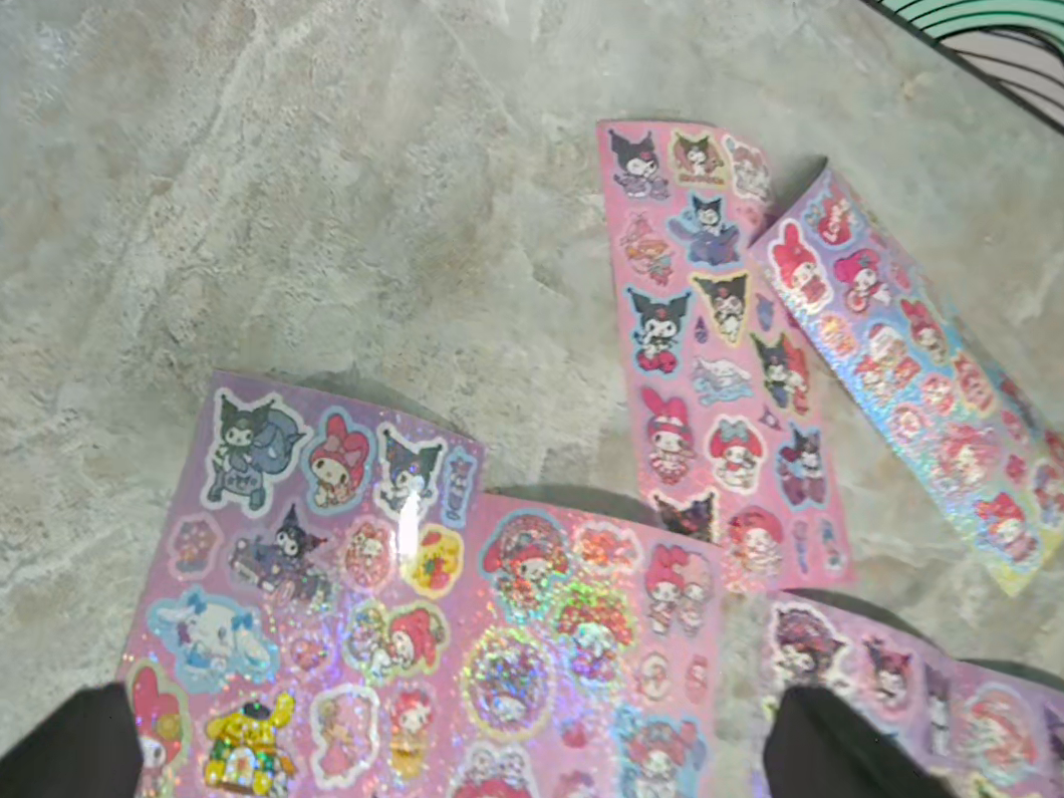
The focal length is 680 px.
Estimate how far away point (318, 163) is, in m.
0.231
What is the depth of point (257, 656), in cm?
18.3
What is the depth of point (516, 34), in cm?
27.8
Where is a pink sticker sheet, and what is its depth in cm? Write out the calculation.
Location: (421, 674)
Opposite edges: (126, 645), (716, 679)
Size in the image = sqrt((716 - 126)^2 + (679 - 645)^2) = 591 px
True size: about 17.9 cm
Distance = focal length * true size / size in the image = 680 * 17.9 / 591 = 20.6 cm
